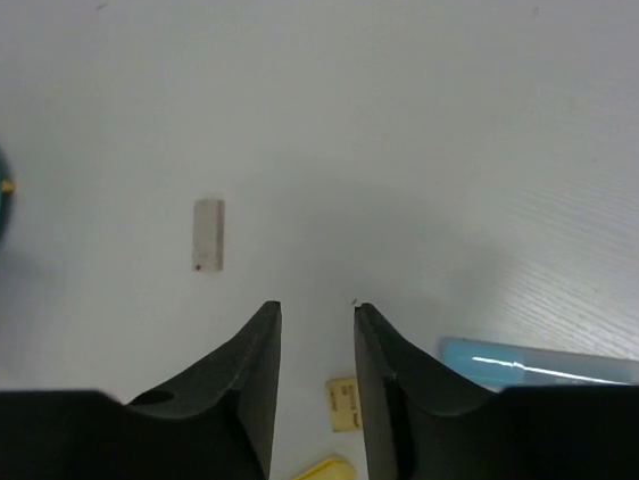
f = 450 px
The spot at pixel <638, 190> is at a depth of 25.1 cm.
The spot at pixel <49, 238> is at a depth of 39.9 cm.
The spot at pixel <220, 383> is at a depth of 8.1 cm.
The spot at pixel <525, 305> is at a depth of 26.5 cm.
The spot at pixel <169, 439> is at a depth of 4.5 cm.
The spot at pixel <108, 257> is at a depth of 37.4 cm.
